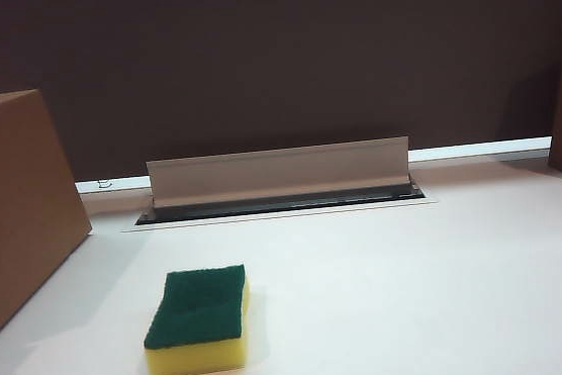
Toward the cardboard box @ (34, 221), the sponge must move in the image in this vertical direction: up.
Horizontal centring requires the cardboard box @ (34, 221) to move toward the right.
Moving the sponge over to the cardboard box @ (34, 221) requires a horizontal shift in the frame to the left.
